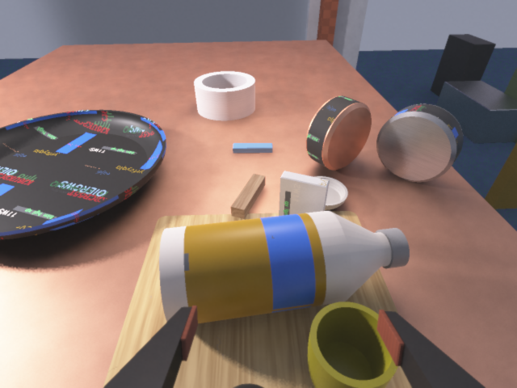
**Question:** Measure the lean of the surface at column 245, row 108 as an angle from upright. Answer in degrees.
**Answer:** 0 deg

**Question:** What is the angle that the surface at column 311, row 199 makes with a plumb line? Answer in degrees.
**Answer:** 0 deg

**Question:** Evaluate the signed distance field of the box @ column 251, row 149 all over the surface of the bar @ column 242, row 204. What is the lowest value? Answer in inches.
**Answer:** 3 inches

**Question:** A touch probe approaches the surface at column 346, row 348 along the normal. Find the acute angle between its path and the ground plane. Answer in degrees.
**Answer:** 89 deg

